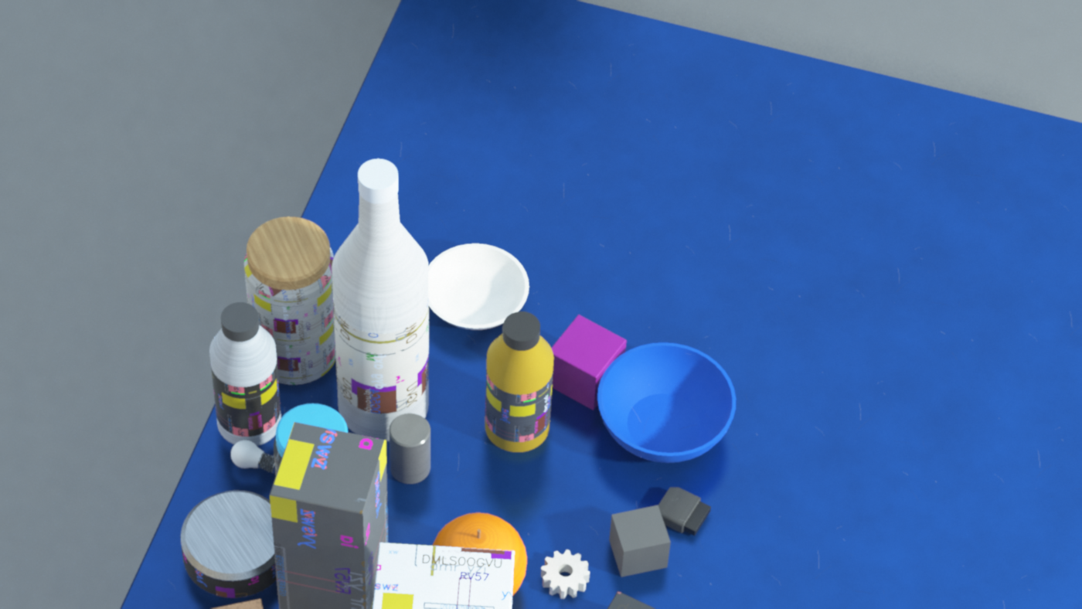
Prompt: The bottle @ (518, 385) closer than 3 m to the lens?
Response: yes

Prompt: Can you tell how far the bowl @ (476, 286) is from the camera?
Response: 2.36 m

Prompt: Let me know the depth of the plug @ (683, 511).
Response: 2.22 m

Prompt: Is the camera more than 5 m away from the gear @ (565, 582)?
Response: no

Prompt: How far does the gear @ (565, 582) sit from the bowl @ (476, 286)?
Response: 0.31 m

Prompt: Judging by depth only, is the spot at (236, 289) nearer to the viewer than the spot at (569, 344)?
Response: no

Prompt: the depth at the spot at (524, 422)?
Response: 2.23 m

